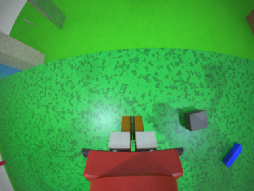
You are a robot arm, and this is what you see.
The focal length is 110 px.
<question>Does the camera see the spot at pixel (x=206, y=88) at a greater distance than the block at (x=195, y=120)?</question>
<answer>yes</answer>
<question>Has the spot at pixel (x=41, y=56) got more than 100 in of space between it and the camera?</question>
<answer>no</answer>
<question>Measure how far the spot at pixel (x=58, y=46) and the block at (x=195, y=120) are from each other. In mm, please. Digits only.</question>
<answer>1689</answer>
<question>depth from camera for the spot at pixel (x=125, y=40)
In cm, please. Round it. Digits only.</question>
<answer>111</answer>
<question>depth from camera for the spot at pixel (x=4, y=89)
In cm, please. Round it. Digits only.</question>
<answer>36</answer>
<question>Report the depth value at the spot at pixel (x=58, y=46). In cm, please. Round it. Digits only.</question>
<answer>126</answer>
